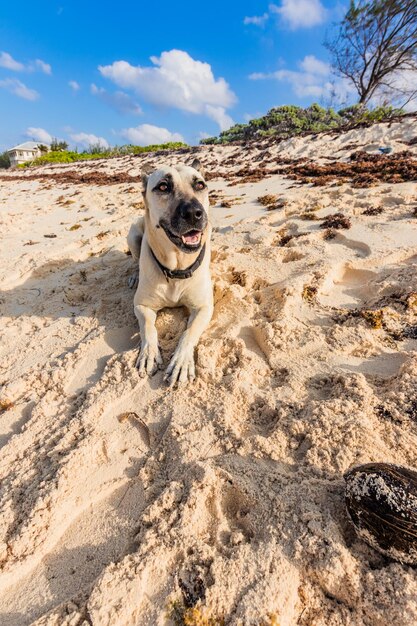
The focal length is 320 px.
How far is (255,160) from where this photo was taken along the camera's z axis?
1359cm

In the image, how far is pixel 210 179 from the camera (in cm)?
1130

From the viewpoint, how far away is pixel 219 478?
1.66 m

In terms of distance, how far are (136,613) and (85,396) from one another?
1.46m

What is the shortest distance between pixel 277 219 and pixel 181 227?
3.37m

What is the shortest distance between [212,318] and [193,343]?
0.50 metres

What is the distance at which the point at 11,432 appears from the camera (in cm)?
228

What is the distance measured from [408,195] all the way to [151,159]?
17969 millimetres

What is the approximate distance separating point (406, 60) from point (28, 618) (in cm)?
2838

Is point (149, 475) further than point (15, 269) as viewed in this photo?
No

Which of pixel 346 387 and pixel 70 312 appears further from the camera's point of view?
pixel 70 312

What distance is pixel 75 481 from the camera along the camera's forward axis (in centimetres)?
183

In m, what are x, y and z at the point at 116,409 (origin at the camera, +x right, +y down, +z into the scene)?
(-0.66, 0.70, 2.30)

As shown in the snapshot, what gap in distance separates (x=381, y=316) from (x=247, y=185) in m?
7.62

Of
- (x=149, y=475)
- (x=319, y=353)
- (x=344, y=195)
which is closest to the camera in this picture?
(x=149, y=475)

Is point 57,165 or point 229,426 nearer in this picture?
point 229,426

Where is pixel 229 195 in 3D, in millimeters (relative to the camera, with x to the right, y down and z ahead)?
(567, -3174, 8594)

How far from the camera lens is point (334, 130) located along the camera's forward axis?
45.4 ft

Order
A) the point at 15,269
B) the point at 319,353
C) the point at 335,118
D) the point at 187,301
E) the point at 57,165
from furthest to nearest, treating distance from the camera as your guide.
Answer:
1. the point at 57,165
2. the point at 335,118
3. the point at 15,269
4. the point at 187,301
5. the point at 319,353

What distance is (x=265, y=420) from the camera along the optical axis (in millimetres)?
2035

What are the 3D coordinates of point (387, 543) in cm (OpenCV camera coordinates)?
(69, 88, 122)

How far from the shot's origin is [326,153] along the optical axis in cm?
1205

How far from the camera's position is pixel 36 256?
551 centimetres
